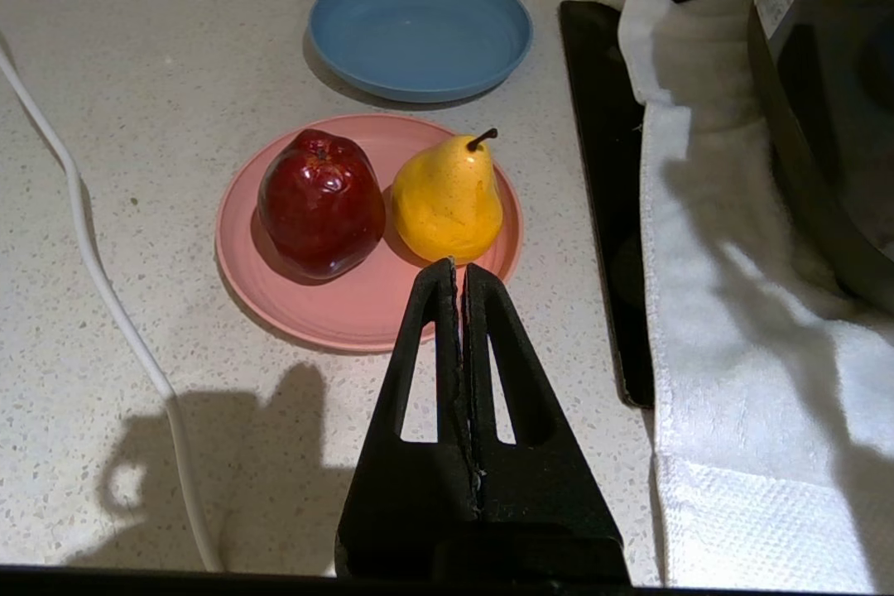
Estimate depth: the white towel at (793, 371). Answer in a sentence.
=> The distance between the lens and the white towel at (793, 371) is 31.9 cm.
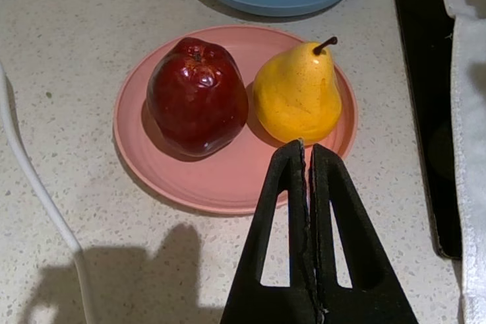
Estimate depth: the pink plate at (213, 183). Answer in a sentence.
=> The distance between the lens and the pink plate at (213, 183) is 33.6 cm.
